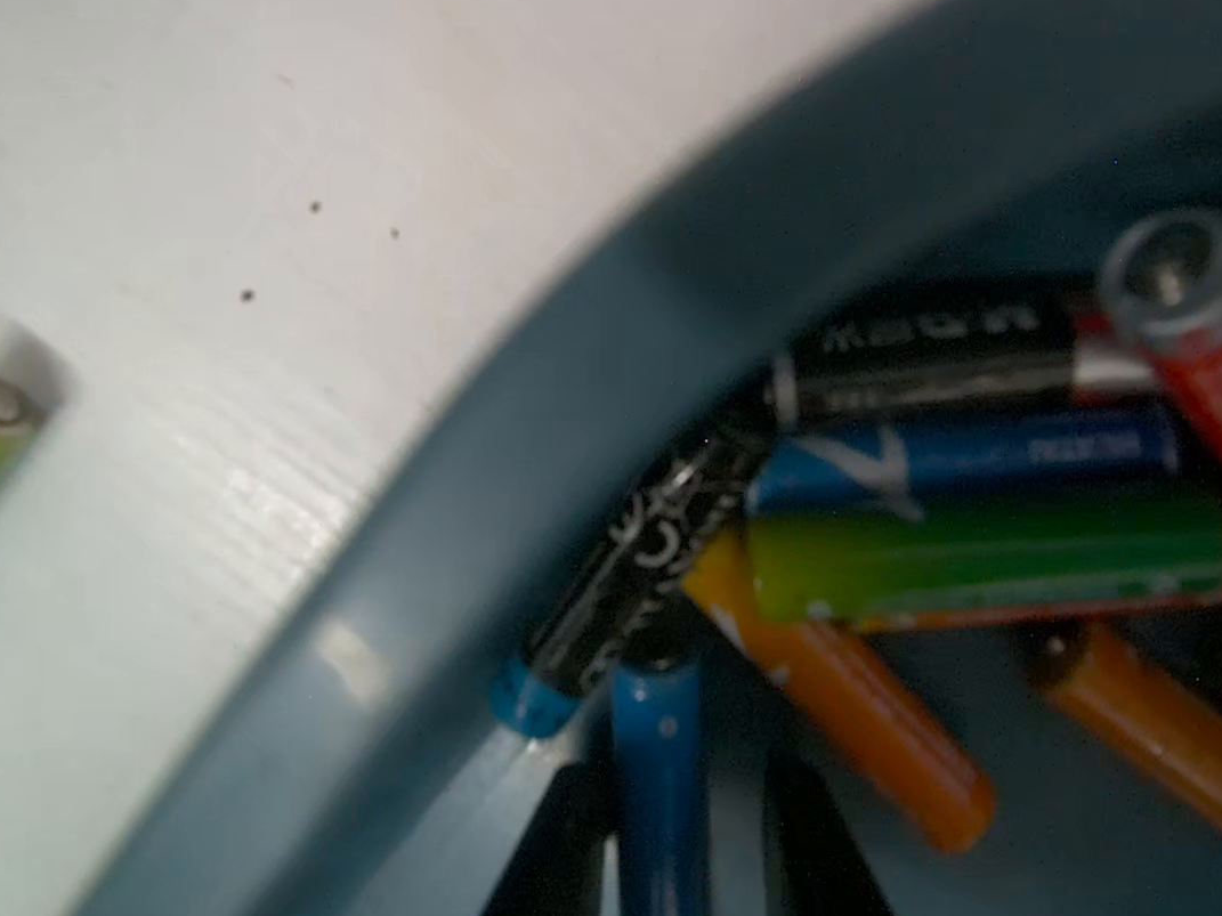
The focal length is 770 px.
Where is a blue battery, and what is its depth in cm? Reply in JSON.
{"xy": [871, 463], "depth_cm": 7.6}
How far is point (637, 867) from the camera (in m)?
0.089
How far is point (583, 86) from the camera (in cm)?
8.2
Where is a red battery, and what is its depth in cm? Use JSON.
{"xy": [1182, 286], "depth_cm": 6.0}
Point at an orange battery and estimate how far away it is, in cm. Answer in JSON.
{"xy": [817, 663], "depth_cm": 8.2}
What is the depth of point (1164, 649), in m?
0.088
